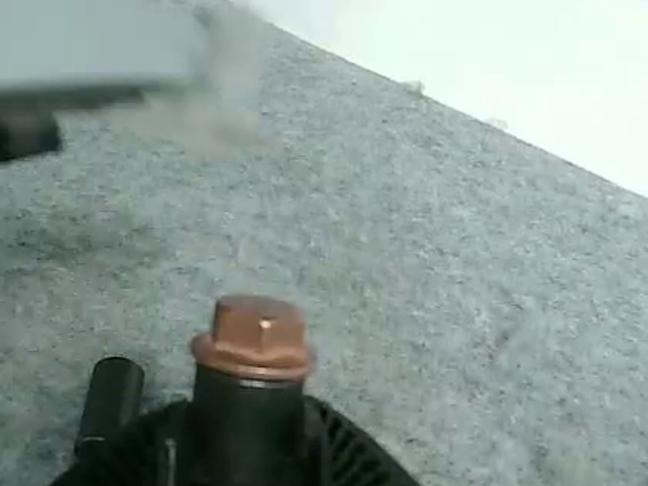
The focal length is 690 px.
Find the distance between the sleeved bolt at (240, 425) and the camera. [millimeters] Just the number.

113

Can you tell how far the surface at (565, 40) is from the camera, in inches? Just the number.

16.6

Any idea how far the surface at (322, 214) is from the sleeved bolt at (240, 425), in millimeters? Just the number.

237

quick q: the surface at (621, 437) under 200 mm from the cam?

No.

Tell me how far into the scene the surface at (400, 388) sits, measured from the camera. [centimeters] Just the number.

26.4

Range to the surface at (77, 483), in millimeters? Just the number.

94

